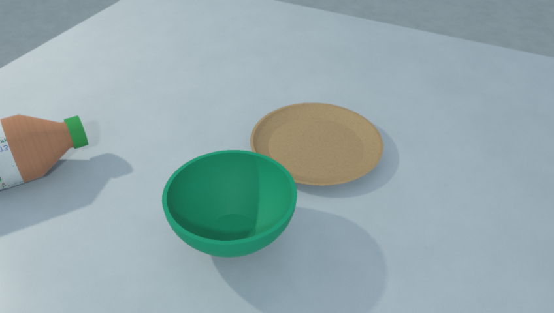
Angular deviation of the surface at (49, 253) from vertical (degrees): 90°
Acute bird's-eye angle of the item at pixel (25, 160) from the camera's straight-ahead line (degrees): 59°
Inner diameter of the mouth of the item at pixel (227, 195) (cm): 9.9 centimeters
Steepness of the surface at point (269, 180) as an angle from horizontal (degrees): 65°
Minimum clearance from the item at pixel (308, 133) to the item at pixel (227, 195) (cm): 3.0 centimeters
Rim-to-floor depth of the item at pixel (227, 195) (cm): 4.5 centimeters
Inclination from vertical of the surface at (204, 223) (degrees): 52°
